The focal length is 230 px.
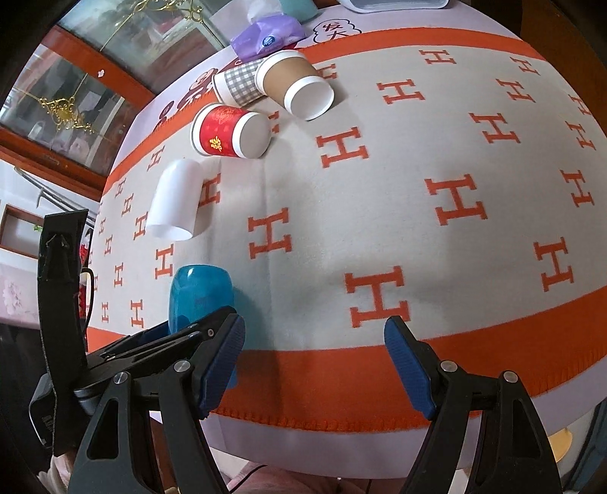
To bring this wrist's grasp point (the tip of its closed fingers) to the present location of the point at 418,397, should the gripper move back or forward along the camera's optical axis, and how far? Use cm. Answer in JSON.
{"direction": "back", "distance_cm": 5.5}

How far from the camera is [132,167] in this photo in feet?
1.393

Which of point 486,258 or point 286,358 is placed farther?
point 286,358

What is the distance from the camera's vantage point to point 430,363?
0.079 metres

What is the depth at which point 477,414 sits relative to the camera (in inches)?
5.13

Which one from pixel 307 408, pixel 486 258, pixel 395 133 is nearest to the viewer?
pixel 486 258

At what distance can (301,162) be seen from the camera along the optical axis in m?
0.236

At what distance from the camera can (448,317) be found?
6.30 inches

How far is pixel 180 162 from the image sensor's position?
24.1 cm

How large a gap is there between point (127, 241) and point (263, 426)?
1.336ft

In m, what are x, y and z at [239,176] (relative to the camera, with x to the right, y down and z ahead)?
(-0.091, -0.105, 0.263)

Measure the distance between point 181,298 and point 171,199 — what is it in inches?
5.17

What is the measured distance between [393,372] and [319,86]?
0.287 metres

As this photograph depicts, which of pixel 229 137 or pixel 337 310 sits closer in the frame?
pixel 337 310

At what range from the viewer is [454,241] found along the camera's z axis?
0.169 meters

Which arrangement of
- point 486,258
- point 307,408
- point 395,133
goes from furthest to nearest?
point 395,133, point 307,408, point 486,258

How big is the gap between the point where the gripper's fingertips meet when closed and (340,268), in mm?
79

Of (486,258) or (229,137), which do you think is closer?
(486,258)

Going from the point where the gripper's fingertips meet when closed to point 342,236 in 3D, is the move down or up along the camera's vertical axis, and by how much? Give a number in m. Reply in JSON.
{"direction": "up", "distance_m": 0.059}

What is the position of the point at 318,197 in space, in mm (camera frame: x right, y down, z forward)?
(5, -62, 220)

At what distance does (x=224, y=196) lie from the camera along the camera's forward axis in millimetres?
264

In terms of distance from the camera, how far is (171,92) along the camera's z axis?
479mm

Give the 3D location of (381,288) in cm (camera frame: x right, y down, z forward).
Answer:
(5.5, 2.2, 18.4)

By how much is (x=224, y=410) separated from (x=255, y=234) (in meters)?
0.202

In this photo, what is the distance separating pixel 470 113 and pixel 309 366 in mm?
317

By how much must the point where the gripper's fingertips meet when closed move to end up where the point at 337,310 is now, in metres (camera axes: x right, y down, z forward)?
(0.019, 0.005, 0.064)

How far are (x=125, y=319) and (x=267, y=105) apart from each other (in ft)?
1.411
